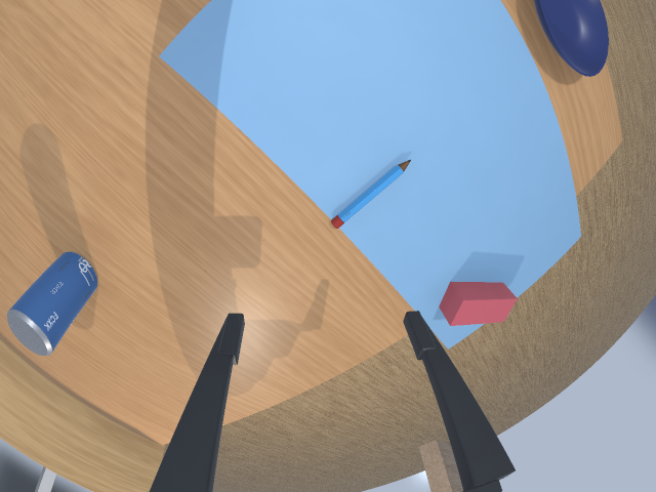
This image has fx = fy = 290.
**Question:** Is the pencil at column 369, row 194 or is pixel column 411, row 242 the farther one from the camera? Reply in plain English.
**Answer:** Comparing the pencil at column 369, row 194 with pixel column 411, row 242, the object at greater depth is pixel column 411, row 242.

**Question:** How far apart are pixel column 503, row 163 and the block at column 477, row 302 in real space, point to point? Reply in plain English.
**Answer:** Taking depth into account, pixel column 503, row 163 and the block at column 477, row 302 are 0.165 m apart.

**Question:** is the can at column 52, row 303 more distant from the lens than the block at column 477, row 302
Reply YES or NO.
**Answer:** NO

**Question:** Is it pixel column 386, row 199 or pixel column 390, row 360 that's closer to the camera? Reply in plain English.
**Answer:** Weighing pixel column 386, row 199 against pixel column 390, row 360 for camera distance, the nearer is pixel column 386, row 199.

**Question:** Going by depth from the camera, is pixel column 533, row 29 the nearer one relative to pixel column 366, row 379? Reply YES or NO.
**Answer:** YES

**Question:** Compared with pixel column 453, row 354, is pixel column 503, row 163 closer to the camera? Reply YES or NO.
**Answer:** YES

